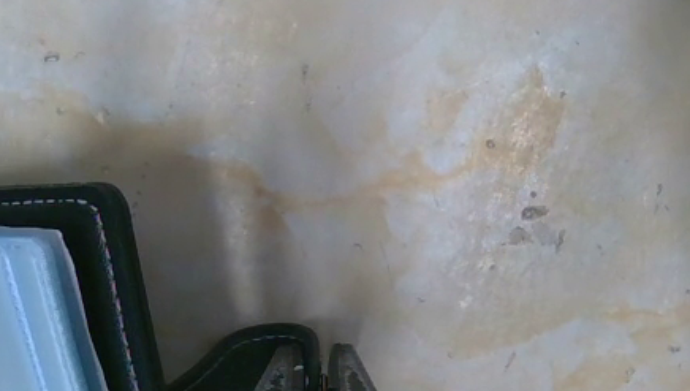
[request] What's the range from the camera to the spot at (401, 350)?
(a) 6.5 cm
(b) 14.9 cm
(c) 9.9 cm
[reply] (b)
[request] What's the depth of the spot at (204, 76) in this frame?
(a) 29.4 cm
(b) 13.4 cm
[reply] (b)
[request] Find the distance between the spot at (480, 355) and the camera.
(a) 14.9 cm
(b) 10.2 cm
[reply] (a)
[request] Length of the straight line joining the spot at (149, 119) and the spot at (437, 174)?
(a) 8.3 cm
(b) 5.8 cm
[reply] (b)
